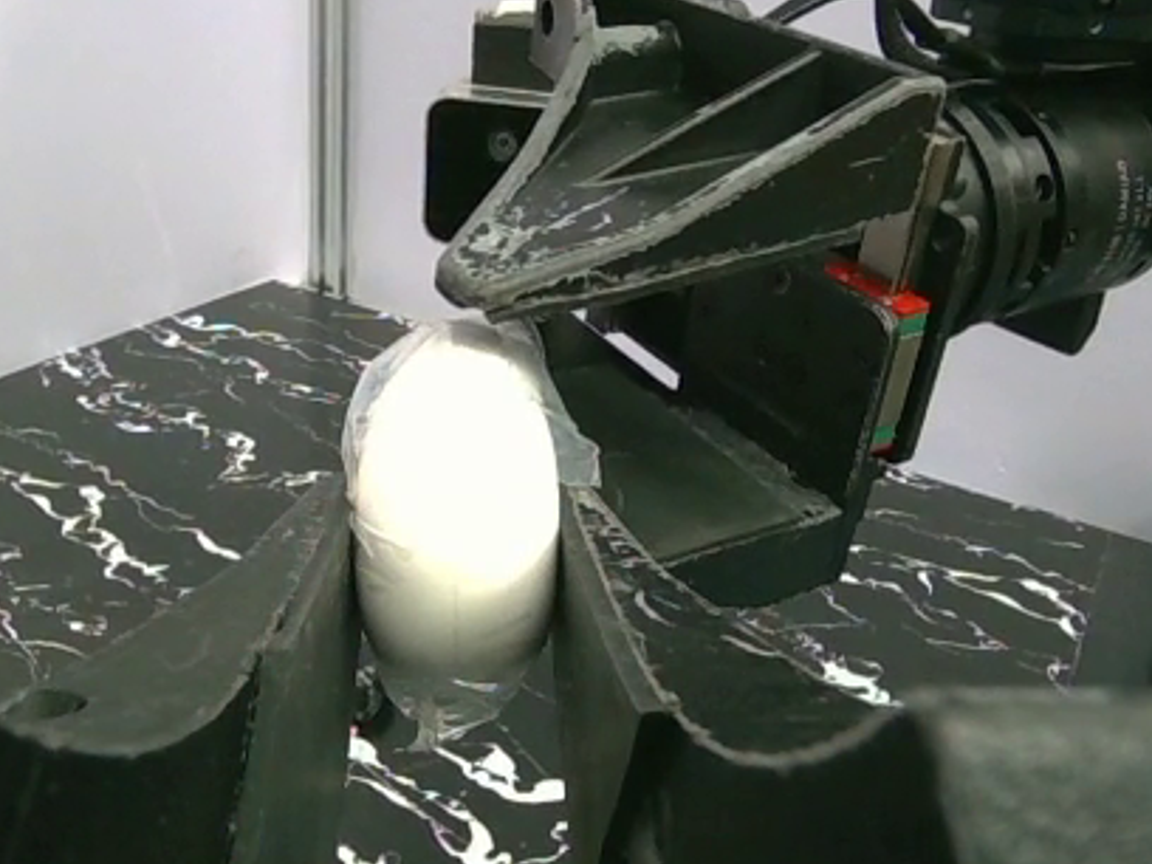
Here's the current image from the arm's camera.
Please work out how wide the white charging case at <453, 484> is. I need it in mm. No need to be exact. Reply in plain English. I'd estimate 23 mm.
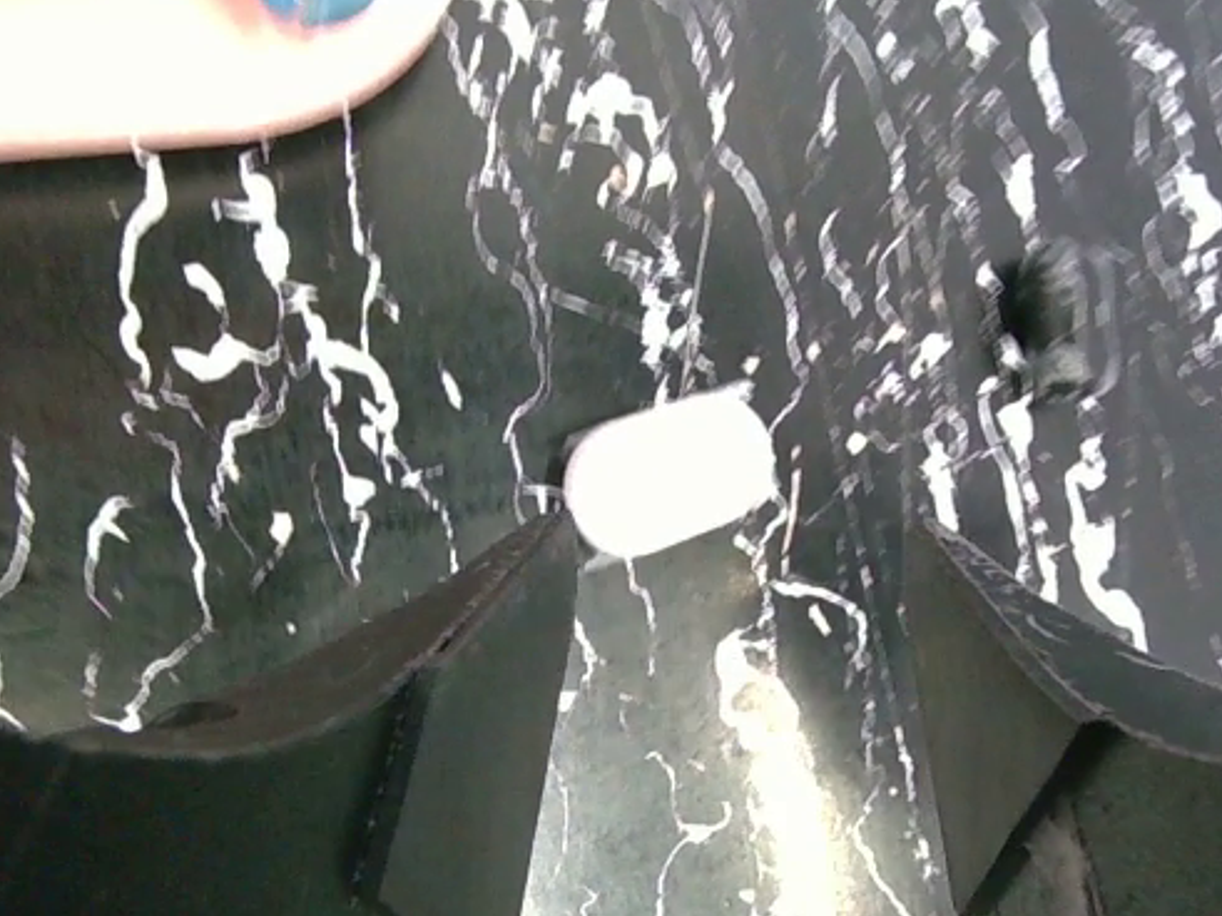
Please work out how wide the case at <668, 474> is. I need it in mm. No need to be exact. Reply in plain English. I'd estimate 40 mm.
